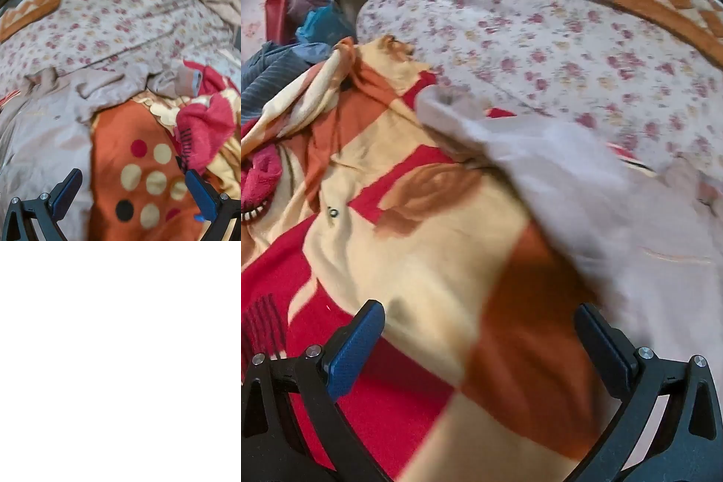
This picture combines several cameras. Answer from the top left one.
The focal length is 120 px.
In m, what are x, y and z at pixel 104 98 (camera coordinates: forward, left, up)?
(0.246, 0.034, 0.045)

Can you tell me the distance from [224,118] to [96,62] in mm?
370

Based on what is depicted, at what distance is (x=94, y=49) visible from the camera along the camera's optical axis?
1.118ft

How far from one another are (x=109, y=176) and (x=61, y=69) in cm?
37.5

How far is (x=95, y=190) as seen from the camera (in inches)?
5.80

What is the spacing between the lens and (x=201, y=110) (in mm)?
171

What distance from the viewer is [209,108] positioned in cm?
15.1

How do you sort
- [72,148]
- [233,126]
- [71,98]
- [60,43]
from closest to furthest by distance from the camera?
[233,126] → [72,148] → [71,98] → [60,43]

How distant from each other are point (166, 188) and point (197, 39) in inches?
19.16

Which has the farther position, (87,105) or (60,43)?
(60,43)

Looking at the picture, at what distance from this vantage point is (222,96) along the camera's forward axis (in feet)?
0.471

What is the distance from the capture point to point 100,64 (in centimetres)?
36.3

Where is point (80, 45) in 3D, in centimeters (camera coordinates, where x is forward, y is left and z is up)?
(33.5, 13.6, 25.2)

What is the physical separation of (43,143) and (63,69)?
0.279 m

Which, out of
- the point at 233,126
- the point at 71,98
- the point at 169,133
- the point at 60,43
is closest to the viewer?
the point at 233,126

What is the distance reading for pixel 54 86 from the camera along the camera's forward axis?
0.337 metres

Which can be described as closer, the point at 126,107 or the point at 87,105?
the point at 87,105

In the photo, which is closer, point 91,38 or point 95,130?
point 95,130

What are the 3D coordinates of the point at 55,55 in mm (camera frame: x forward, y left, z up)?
(341, 229, 231)

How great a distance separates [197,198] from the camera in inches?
2.66

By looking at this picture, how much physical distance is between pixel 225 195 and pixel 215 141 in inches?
4.63

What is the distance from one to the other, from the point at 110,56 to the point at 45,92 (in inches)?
8.99

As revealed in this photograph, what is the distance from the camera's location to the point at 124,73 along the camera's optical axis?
0.302 metres
